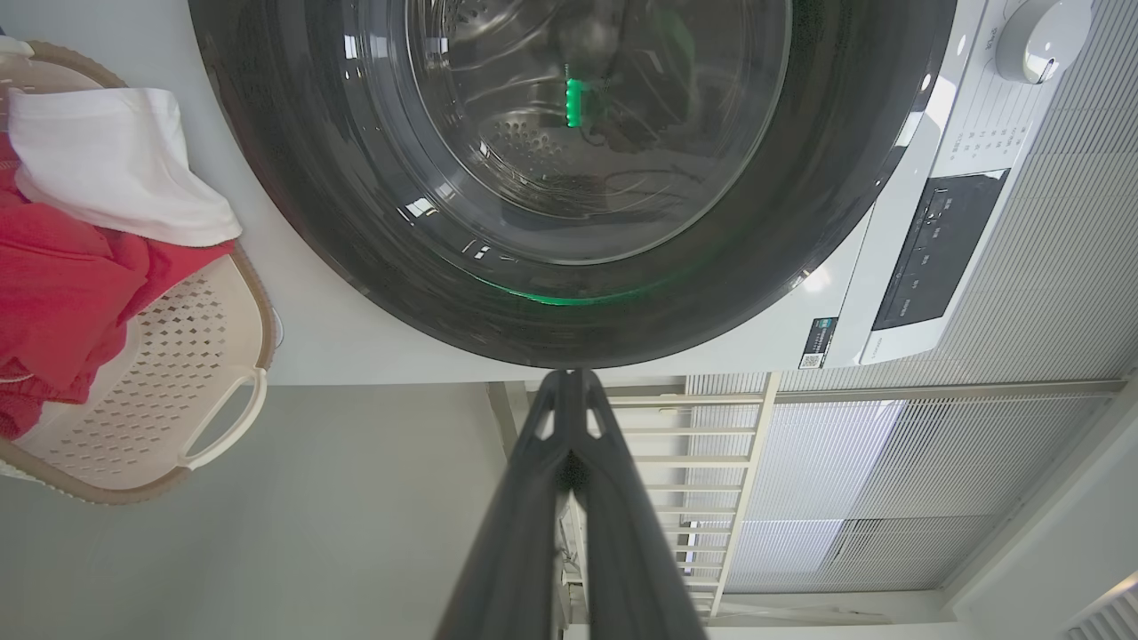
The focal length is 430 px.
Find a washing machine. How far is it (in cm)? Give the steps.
Pixel: (642, 188)
Edge pixels: (267, 192), (1007, 192)
Span in pixels = 1007 - 267 = 740 px
True span ~ 61.5 cm
Distance = focal length * true span / span in pixels = 430 * 61.5 / 740 = 35.7 cm
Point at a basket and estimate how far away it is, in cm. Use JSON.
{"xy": [104, 447], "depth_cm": 33.3}
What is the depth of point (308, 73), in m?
0.290
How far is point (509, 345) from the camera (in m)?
0.404
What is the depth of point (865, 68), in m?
0.269
